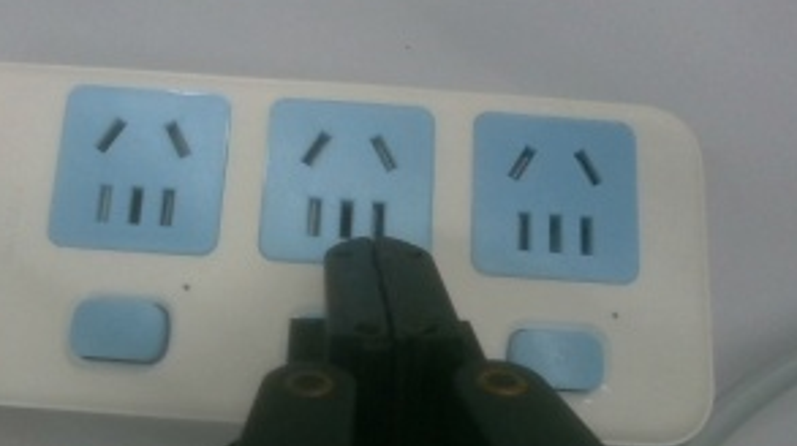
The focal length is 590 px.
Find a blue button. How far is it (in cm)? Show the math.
Pixel: (118, 333)
Opposite edges: (70, 324), (168, 333)
Span in the image = sqrt((168 - 70)**2 + (333 - 324)**2) = 98 px
Actual span ~ 1.8 cm
Depth = focal length * actual span / span in the image = 590 * 1.8 / 98 = 10.8 cm
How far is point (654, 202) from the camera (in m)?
0.119
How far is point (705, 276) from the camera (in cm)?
11.6
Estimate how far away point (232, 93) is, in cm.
12.4
